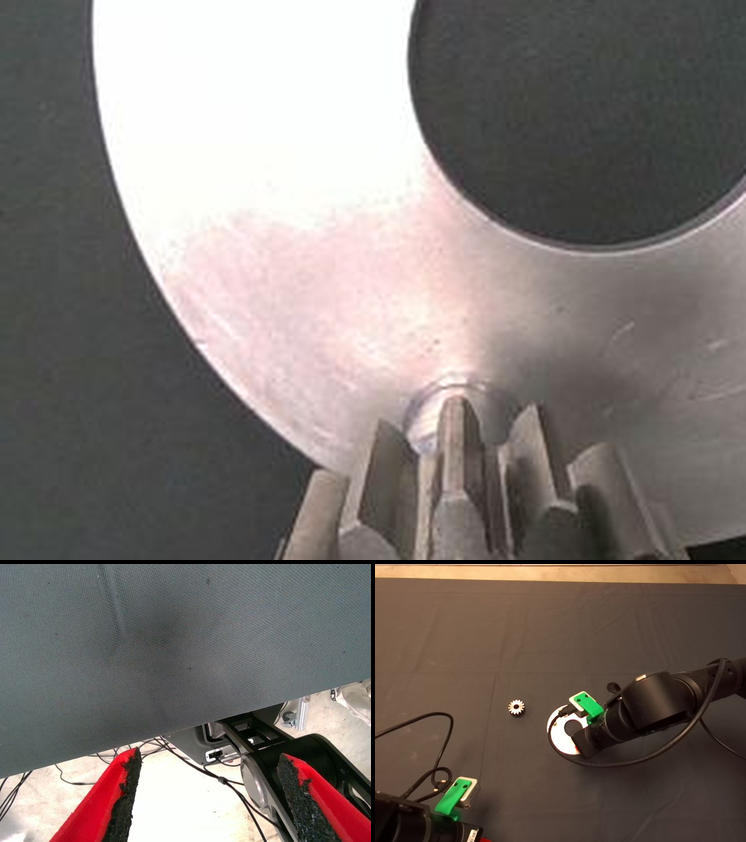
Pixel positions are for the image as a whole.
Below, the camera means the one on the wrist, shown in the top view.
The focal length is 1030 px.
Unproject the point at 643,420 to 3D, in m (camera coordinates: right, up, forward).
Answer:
(0.037, -0.019, 0.140)

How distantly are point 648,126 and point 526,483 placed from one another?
0.226ft

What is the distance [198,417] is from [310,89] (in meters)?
0.05

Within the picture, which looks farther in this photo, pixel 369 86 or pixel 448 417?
pixel 369 86

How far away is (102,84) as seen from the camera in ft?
0.47

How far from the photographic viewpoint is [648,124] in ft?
0.46

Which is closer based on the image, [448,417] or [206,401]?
[448,417]

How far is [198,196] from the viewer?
0.469ft

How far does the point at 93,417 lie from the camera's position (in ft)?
0.52

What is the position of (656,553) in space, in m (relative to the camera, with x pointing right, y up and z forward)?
(0.023, -0.022, 0.080)

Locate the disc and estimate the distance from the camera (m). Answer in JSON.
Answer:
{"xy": [246, 118], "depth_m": 0.141}

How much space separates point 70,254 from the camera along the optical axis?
15.5 cm

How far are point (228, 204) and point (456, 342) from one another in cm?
3.7

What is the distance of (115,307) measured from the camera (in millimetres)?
155

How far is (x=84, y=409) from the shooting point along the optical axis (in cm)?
15.9

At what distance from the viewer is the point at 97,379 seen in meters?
0.16

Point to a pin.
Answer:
[430,420]

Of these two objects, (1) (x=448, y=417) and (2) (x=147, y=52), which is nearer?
(1) (x=448, y=417)
